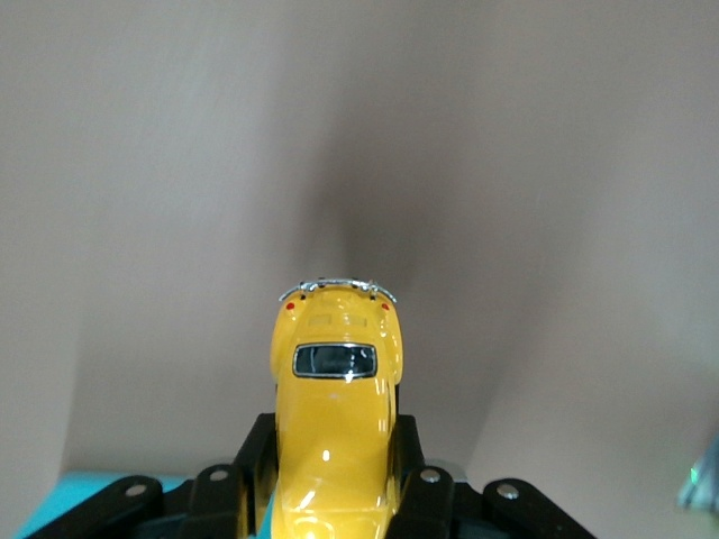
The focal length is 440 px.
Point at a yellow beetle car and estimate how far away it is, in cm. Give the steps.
Position in the image: (335, 356)
Edge pixels: (276, 408), (396, 408)
Span in the image = 396 - 276 = 120 px
Real span: about 3.8 cm
Distance from the camera = focal length * real span / span in the image = 440 * 3.8 / 120 = 13.9 cm
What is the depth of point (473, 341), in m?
0.359
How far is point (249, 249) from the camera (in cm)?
30.0
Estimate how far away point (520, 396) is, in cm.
38.8
